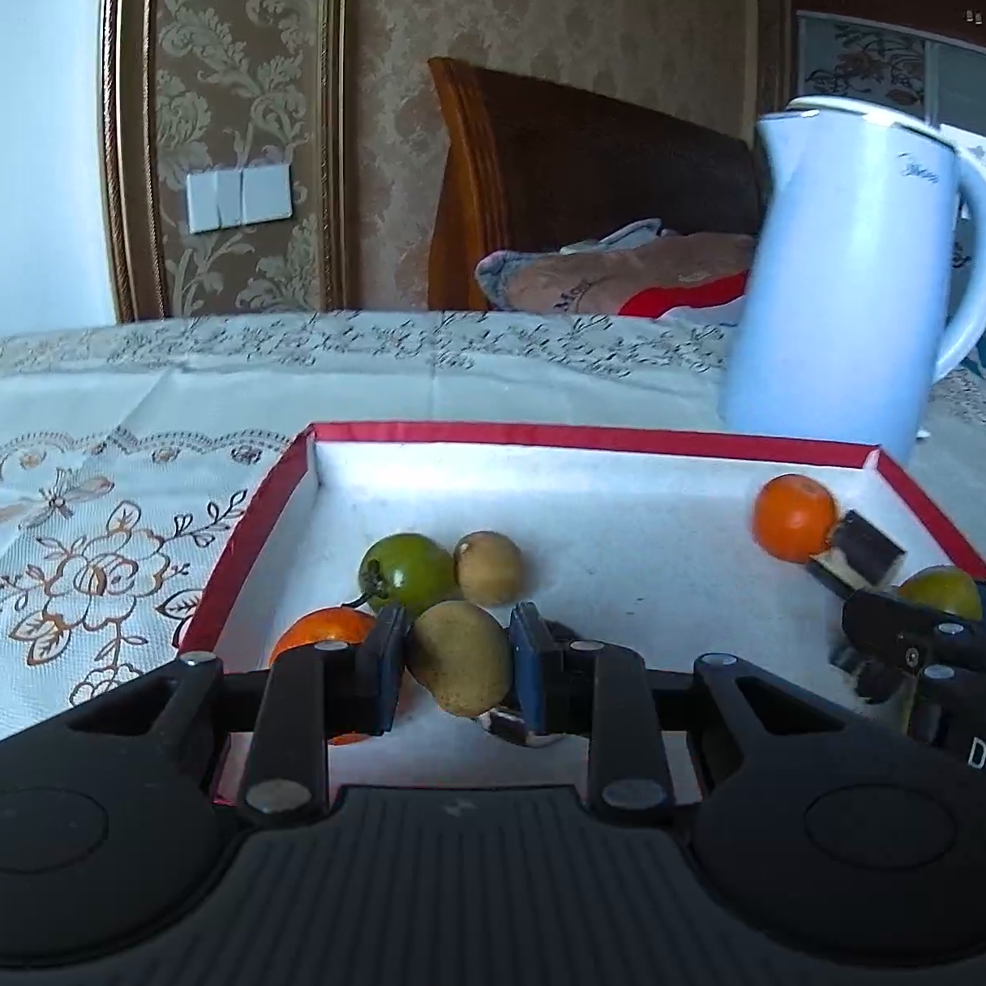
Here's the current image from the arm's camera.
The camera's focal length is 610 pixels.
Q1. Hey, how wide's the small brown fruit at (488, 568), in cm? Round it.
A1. ~3 centimetres.

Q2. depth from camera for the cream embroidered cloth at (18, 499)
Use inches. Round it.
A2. ~11 inches.

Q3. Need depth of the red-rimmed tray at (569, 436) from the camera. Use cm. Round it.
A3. ~30 centimetres.

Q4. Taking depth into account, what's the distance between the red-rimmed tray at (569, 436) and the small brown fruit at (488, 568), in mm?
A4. ~100 millimetres.

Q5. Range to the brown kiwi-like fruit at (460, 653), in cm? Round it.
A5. ~13 centimetres.

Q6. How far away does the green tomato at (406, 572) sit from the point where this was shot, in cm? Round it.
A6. ~21 centimetres.

